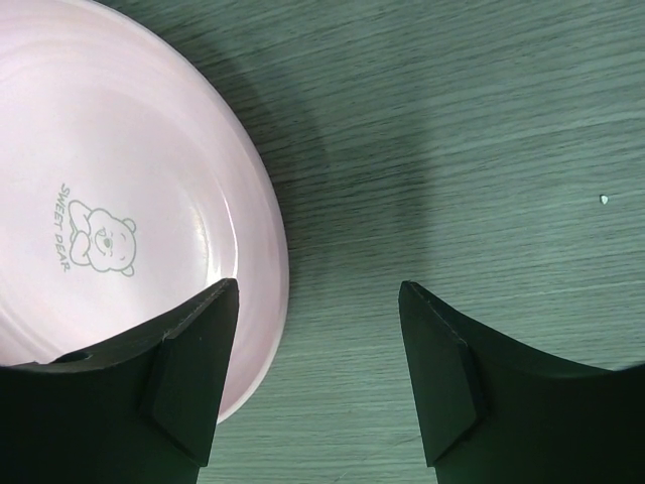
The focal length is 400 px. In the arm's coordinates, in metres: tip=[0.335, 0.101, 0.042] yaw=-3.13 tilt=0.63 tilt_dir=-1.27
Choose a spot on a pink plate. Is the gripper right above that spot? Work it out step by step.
Pink plate: at (137, 197)
Spot straight below the gripper: (329, 266)
Gap right in the picture ≈ -0.087 m
Gap up in the picture ≈ 0.029 m
Picture right, in the arm's axes = (cos(yaw), sin(yaw)) = (cos(-3.13), sin(-3.13)) = (-1.000, -0.012)
Picture up, in the arm's axes = (-sin(yaw), cos(yaw)) = (0.012, -1.000)
Move = gap right × picture right + gap up × picture up = -0.087 × (-1.000, -0.012) + 0.029 × (0.012, -1.000) = (0.087, -0.028) m
Target = tip + move = (0.335, 0.101) + (0.087, -0.028) = (0.422, 0.073) m
Length of the move = √(0.087² + (-0.028)²) = 0.091 m
Lined up (within 0.02 m)? 0.091 ≥ 0.02, so no
